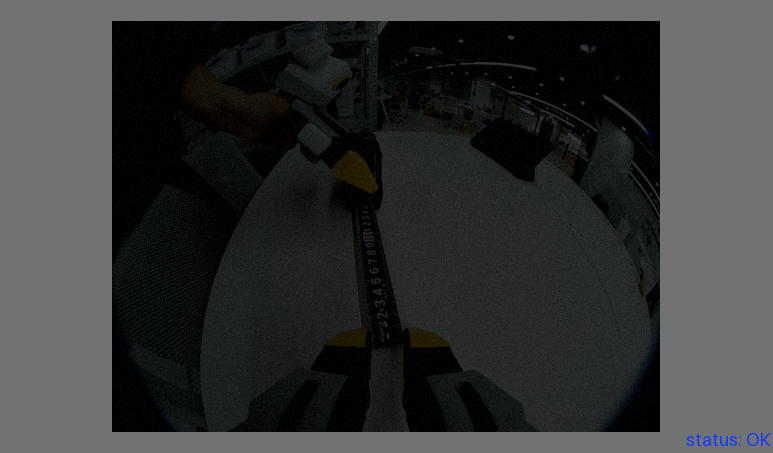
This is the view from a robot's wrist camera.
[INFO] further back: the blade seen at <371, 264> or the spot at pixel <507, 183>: the spot at pixel <507, 183>
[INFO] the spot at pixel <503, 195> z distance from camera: 10.8 inches
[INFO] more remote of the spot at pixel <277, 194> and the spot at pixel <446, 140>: the spot at pixel <446, 140>
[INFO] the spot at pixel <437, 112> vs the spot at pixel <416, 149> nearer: the spot at pixel <416, 149>
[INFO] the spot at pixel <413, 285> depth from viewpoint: 6.2 inches
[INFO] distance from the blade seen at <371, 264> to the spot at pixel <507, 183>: 13.5 inches
